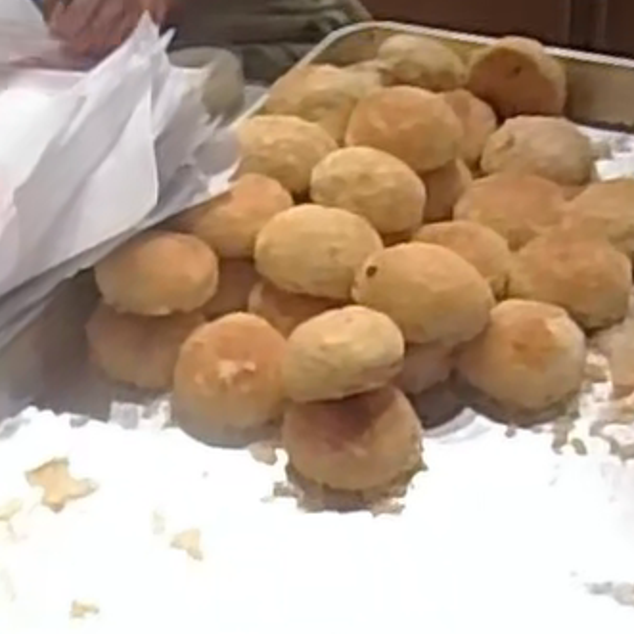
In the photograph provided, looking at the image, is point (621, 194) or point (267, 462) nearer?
point (267, 462)

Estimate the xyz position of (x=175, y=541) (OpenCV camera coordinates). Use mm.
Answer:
(-71, 111, 644)

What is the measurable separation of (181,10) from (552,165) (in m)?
0.529

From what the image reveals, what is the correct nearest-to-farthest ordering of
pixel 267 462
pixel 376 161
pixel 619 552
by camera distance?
pixel 619 552
pixel 267 462
pixel 376 161

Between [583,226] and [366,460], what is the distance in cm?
21.7

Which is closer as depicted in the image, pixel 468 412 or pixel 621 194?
pixel 468 412

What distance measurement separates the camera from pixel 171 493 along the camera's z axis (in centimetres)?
66.8

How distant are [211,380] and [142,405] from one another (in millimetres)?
53

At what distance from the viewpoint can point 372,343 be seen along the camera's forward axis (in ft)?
2.133

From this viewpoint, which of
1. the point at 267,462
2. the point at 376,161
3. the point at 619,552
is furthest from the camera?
the point at 376,161

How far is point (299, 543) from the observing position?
0.640 meters

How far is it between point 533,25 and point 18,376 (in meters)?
1.214

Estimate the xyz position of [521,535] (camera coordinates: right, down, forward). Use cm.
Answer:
(9.8, 10.4, 63.6)

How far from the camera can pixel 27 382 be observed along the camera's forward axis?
72.4 cm

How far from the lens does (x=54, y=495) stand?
0.671m

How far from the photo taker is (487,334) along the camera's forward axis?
697 millimetres

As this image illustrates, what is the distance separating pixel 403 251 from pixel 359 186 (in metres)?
0.071

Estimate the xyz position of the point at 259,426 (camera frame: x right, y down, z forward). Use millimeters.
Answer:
(-31, 58, 695)

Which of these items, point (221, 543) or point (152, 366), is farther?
point (152, 366)

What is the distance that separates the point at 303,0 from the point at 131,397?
656 mm

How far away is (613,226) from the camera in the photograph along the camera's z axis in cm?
76.7

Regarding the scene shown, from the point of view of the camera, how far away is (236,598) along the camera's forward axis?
0.618 m

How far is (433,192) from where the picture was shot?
2.668 ft
